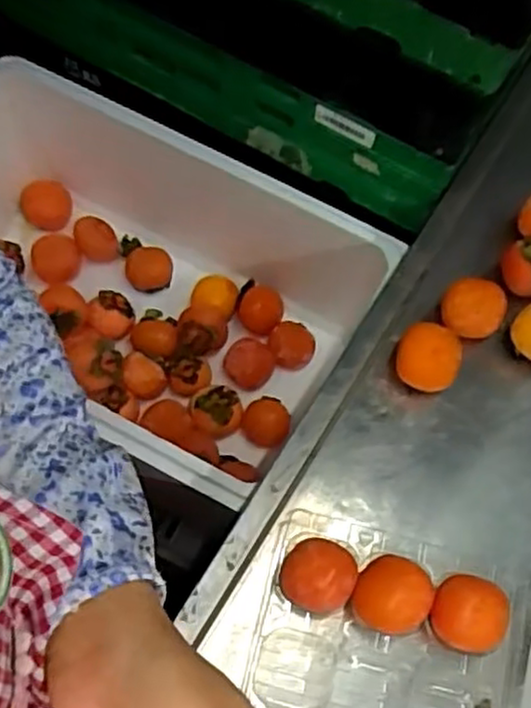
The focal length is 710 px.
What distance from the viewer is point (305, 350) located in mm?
773

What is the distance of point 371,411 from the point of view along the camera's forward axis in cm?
57.4

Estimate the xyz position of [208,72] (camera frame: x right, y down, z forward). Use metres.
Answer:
(-0.052, -0.256, 0.694)

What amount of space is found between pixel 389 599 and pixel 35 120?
0.60 meters

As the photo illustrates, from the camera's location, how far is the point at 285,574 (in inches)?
18.60

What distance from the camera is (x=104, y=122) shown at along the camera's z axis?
0.74m

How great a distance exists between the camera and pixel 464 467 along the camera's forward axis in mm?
563

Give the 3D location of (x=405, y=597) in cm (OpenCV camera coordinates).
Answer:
(9.6, 16.7, 46.8)

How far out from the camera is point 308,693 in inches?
18.54

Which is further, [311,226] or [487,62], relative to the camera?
[311,226]

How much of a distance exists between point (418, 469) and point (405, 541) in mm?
64

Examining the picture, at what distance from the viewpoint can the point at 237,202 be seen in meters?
0.73

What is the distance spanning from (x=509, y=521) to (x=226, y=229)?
42.8 centimetres

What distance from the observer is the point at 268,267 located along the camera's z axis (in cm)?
80.2

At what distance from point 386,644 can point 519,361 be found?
0.890ft

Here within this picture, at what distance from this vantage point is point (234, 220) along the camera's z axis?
0.77 m

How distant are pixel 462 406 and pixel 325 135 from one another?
27.6 cm

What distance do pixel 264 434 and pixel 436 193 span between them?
28.6cm

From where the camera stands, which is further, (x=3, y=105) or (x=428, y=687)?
(x=3, y=105)

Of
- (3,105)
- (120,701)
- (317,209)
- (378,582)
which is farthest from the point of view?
(3,105)

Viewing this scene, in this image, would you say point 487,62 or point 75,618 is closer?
point 75,618

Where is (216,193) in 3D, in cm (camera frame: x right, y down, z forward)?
(-5.0, -16.0, 74.5)

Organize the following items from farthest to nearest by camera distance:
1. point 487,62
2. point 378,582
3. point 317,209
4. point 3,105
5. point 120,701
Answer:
1. point 3,105
2. point 317,209
3. point 487,62
4. point 378,582
5. point 120,701
